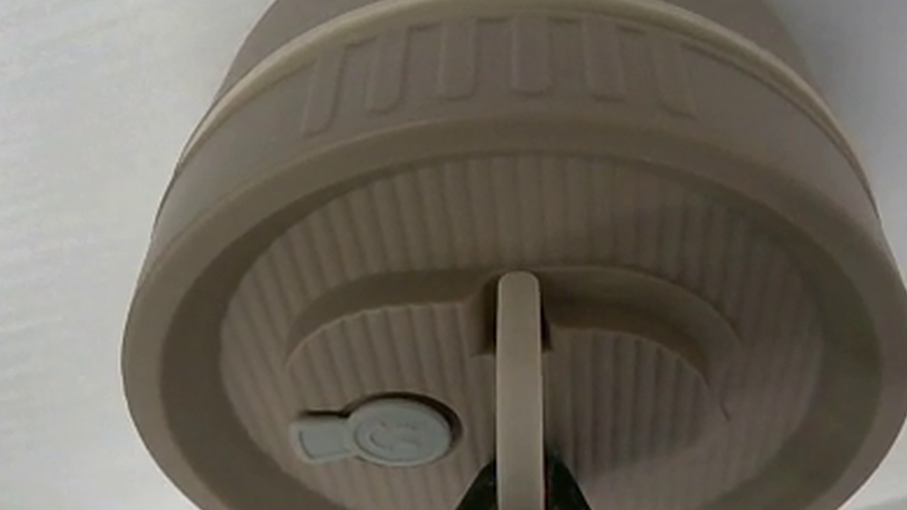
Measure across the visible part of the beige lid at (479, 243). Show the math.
Physical size ≈ 9.0 cm
Endpoints: (155, 241), (885, 246)
Size in the image = √((885 - 155)² + (246 - 241)²) = 730 px
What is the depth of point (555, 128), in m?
0.097
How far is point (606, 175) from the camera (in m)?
0.106
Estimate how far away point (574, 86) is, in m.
0.099
